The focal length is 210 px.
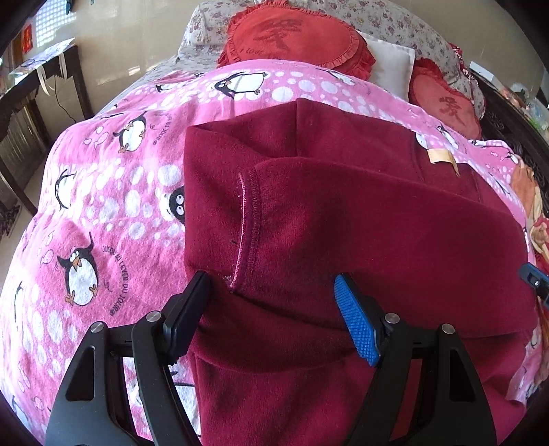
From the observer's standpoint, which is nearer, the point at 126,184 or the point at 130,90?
the point at 126,184

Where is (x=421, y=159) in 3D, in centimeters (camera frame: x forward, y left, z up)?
(15.4, -13.9, 6.0)

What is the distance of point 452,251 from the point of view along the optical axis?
0.106 m

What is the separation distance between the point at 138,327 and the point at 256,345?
0.203 feet

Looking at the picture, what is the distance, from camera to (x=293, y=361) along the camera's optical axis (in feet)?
0.324

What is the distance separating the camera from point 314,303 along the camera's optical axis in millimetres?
107

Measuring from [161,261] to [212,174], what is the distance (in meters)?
0.070

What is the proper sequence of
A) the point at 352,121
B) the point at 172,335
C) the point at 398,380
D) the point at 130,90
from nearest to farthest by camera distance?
1. the point at 398,380
2. the point at 172,335
3. the point at 352,121
4. the point at 130,90

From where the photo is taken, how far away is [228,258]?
109 millimetres

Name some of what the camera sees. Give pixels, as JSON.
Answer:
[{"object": "pink blanket", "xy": [85, 191]}]

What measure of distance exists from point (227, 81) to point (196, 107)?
4.9cm

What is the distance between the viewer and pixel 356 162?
13.1 cm

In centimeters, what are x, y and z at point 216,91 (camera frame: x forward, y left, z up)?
(17.5, 5.4, 13.2)

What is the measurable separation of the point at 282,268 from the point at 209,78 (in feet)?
0.743

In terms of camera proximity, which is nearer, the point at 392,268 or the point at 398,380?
the point at 398,380

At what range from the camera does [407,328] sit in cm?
6.2

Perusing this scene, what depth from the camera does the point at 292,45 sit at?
38.5 centimetres

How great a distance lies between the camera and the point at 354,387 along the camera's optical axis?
9.1 cm
